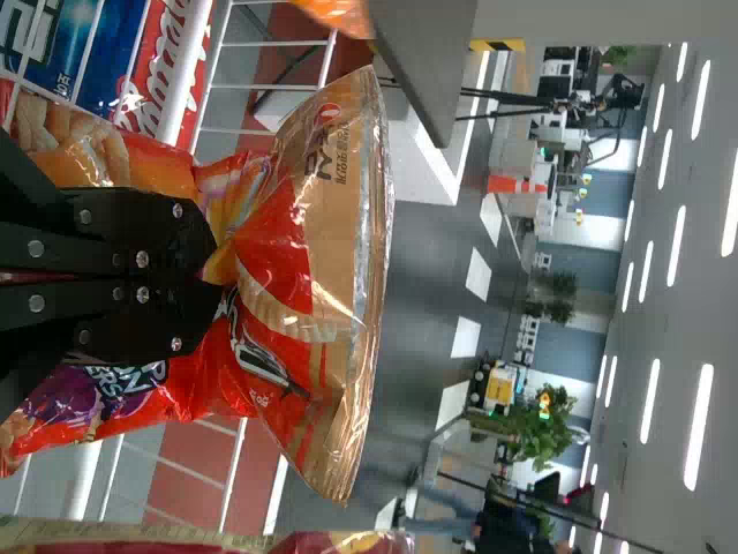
**Question:** does the camera sit more than 1.7 m from pixel <716, 458>
Write 1 for yes and 0 for no.
**Answer:** 1

**Question:** Quick check: how far is pixel <558, 502> from pixel <682, 416> in metres?
**Answer:** 1.64

**Question:** Is pixel <405, 45> nearer to the camera than the red snack bag at <307, 231>, or the other way round?
**Answer:** red snack bag at <307, 231>

